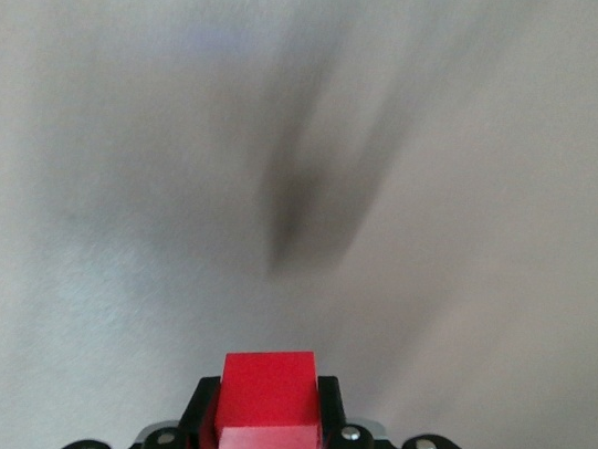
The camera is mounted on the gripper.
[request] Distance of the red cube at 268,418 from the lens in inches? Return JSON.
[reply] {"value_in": 5.5}
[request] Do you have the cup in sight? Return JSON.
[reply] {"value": false}
